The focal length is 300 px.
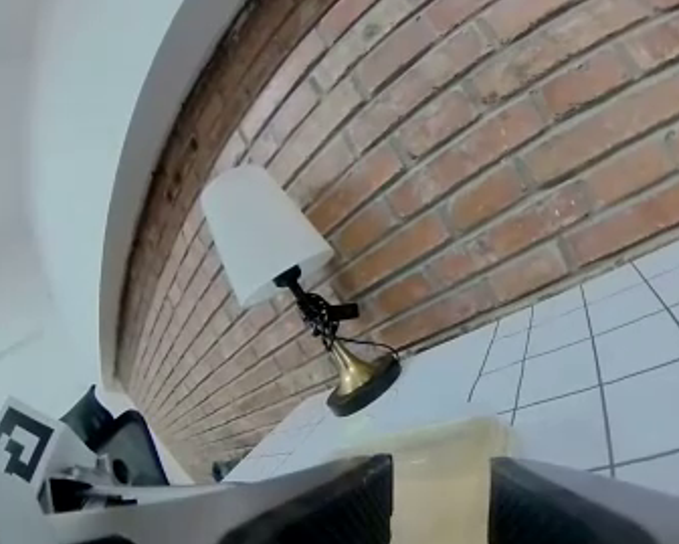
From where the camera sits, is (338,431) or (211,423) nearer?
(338,431)

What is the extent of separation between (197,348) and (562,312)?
1.08 m

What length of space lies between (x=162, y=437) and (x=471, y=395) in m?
2.71

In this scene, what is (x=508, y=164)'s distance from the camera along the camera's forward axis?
0.34 metres

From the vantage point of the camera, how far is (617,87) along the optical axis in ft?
0.76

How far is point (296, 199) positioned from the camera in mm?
565

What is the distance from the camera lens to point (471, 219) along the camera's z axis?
385mm

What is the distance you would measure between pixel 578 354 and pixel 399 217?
1.047ft

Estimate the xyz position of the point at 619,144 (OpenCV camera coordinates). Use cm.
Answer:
(30.4, -16.3, 24.6)

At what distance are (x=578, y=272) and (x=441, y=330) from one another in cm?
22.9

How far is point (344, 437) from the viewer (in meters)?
0.36

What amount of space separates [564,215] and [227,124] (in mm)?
634

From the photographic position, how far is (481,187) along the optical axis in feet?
1.20

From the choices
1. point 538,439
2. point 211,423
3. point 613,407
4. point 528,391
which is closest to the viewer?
point 613,407

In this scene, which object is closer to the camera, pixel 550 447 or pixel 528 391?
pixel 550 447

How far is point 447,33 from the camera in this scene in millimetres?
336

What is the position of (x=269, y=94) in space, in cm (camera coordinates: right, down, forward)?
(-13.6, -31.3, 53.7)

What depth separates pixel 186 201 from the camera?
2.592 ft

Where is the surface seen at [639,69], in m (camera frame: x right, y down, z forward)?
(0.308, -0.251, 0.208)

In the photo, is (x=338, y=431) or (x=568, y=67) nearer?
(x=568, y=67)

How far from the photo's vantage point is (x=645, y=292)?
18.4cm

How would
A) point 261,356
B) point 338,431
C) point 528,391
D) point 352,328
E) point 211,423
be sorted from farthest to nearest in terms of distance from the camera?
point 211,423 > point 261,356 > point 352,328 > point 338,431 > point 528,391

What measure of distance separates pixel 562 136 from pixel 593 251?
149mm
